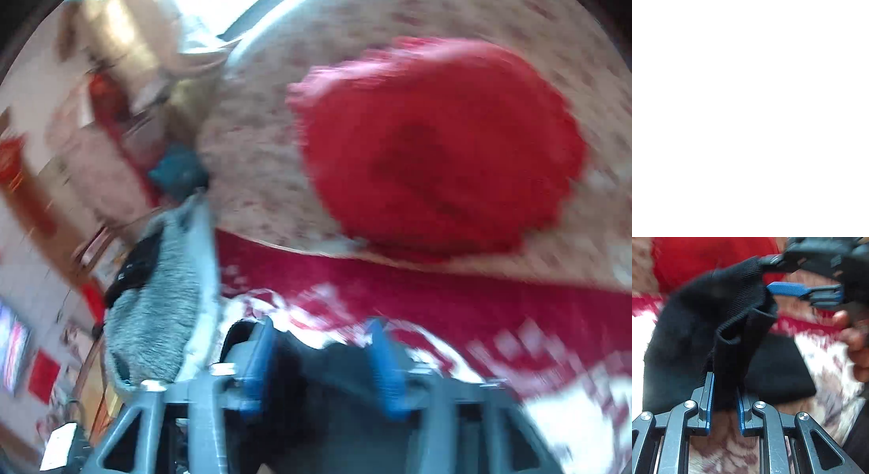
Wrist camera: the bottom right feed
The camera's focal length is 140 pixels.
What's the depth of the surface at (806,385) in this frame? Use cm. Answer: about 23.0 cm
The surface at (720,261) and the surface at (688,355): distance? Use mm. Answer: about 311 mm
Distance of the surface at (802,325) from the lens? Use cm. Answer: about 41.8 cm
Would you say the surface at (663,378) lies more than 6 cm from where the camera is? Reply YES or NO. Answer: YES
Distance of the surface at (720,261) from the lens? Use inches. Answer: about 12.7 in
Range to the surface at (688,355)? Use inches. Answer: about 5.7 in
